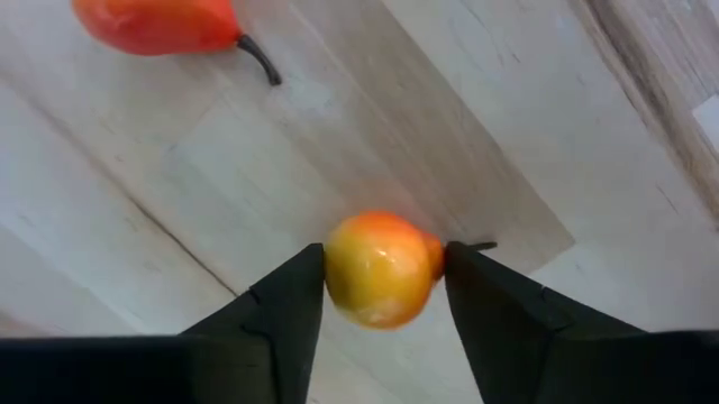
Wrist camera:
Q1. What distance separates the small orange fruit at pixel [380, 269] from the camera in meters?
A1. 0.092

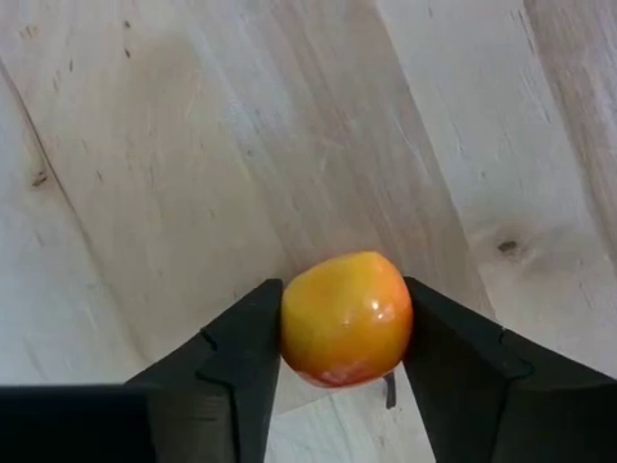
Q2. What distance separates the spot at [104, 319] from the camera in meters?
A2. 0.108

